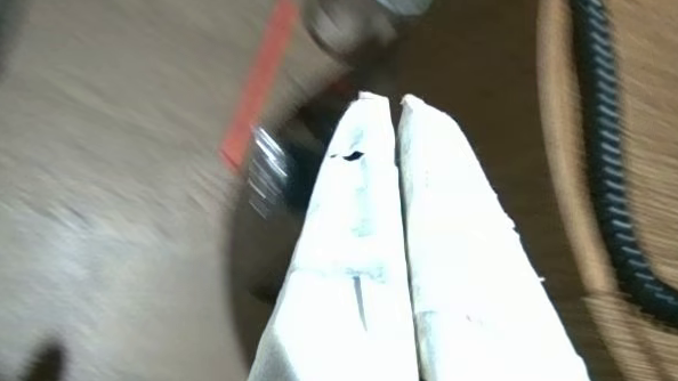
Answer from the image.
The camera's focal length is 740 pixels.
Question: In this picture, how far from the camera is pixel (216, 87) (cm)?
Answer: roughly 88.2 cm

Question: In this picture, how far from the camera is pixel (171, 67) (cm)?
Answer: roughly 86.1 cm

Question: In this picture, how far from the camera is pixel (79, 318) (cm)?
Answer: roughly 78.9 cm

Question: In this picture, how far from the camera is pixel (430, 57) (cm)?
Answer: roughly 41.4 cm

